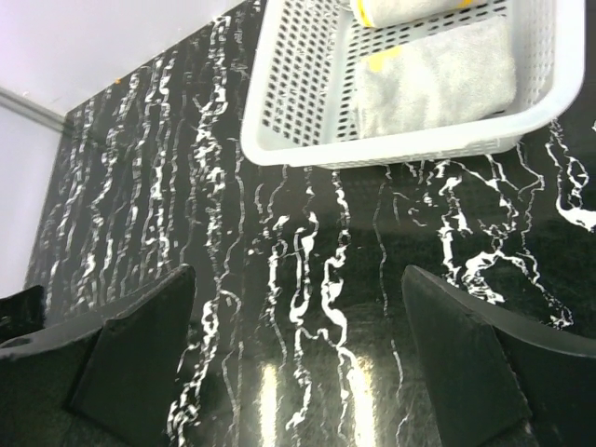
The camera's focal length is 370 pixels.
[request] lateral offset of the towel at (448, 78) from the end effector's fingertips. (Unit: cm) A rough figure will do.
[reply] 12 right
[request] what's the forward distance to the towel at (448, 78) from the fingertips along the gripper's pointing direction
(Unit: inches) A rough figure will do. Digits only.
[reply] 8
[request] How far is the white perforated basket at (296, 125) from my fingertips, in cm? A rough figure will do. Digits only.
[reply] 27
